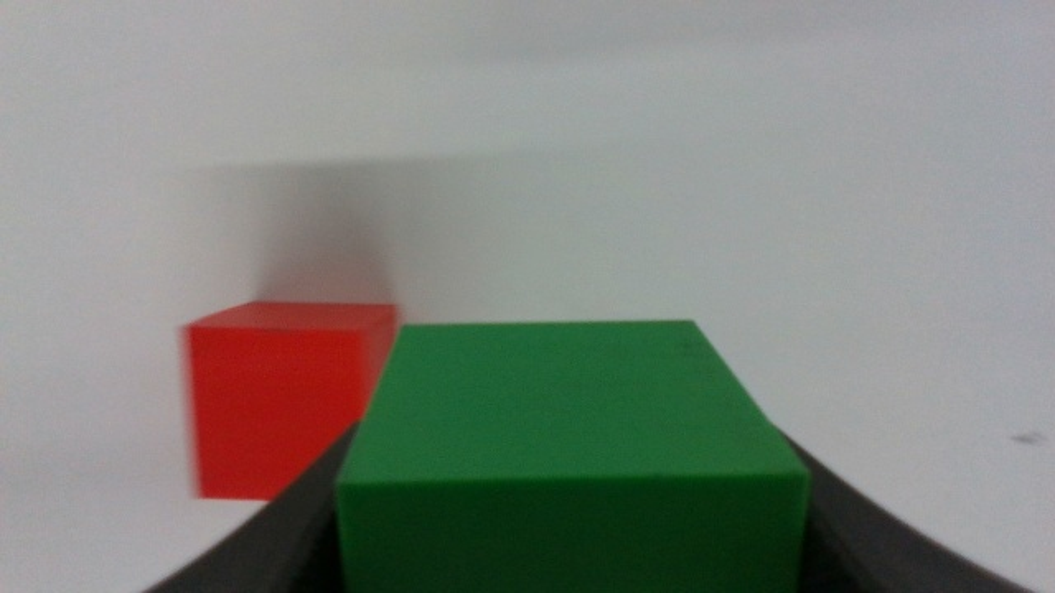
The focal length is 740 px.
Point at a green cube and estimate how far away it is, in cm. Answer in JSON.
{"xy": [572, 463], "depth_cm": 8.5}
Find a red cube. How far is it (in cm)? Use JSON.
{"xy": [287, 356], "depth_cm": 18.7}
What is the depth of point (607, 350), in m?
0.128
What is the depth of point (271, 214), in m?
0.243
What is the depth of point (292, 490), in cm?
9.6
